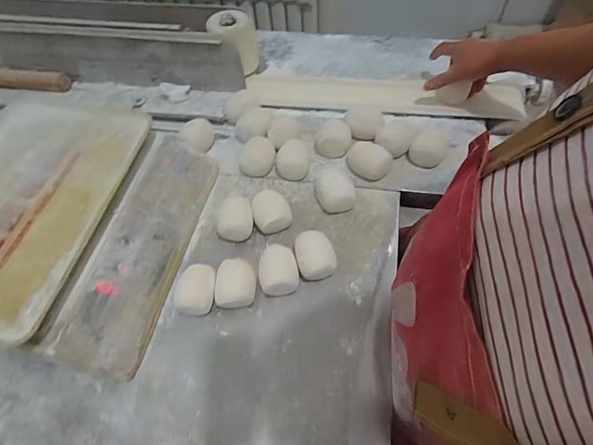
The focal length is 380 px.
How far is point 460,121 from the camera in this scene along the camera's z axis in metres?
0.640

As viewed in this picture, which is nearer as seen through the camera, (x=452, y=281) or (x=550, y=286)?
(x=550, y=286)

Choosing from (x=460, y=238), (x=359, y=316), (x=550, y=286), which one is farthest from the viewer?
(x=359, y=316)

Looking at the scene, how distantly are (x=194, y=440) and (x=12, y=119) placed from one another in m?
0.521

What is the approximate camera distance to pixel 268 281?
0.467 meters

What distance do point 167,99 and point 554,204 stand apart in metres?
0.644

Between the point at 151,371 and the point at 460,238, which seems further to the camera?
the point at 151,371

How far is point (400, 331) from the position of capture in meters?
0.370

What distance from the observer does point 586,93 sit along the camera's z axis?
243 millimetres

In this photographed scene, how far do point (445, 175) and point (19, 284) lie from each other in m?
0.577

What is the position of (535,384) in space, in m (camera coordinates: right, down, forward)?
(0.151, 0.102, 0.236)

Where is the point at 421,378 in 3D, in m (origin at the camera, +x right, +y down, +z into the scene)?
(0.109, 0.135, 0.326)

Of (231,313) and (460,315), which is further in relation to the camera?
(231,313)

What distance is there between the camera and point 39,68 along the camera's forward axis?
0.739 meters

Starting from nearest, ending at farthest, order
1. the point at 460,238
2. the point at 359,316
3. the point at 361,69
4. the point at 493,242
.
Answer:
the point at 493,242
the point at 460,238
the point at 359,316
the point at 361,69

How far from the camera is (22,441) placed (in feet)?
1.417

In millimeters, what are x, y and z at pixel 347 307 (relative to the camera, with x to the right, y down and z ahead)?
(67, 111, 489)

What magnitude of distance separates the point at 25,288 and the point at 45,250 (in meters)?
0.046

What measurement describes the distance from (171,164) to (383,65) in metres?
0.453

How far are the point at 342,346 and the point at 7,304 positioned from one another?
37.6 centimetres

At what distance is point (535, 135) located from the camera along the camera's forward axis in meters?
0.272

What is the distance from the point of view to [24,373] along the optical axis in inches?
18.47

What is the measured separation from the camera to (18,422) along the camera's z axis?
44.3 cm
